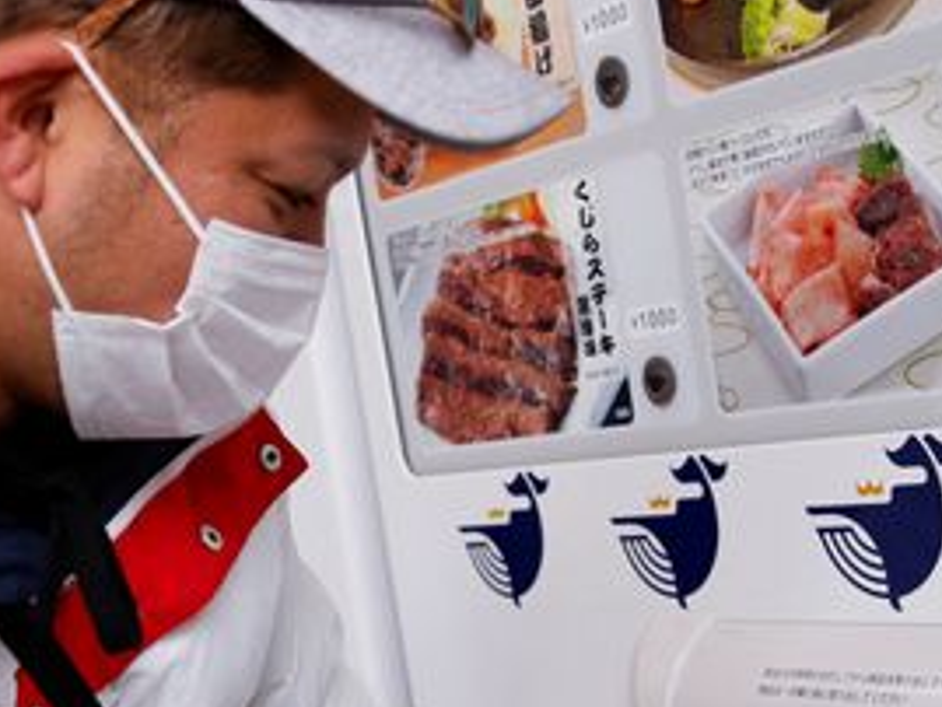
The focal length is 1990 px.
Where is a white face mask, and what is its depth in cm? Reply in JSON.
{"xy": [201, 330], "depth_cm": 79.9}
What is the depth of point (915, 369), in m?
0.85
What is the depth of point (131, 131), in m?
0.77
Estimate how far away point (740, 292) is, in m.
0.92
